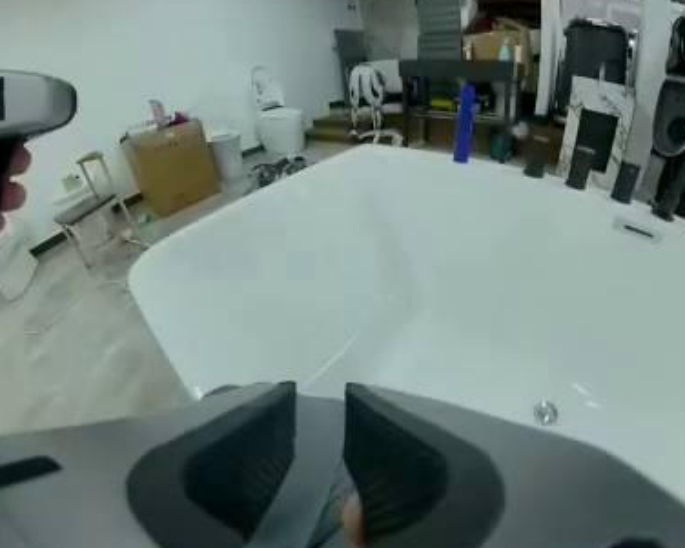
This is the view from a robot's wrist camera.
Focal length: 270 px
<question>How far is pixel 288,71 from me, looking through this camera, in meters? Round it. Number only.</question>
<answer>3.0</answer>
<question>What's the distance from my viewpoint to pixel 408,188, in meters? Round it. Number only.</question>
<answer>0.7</answer>
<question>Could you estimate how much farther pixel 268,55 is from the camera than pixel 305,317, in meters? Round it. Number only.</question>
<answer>2.0</answer>
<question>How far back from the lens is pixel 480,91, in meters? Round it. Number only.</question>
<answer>2.5</answer>
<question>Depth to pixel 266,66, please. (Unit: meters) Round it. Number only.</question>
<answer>2.7</answer>
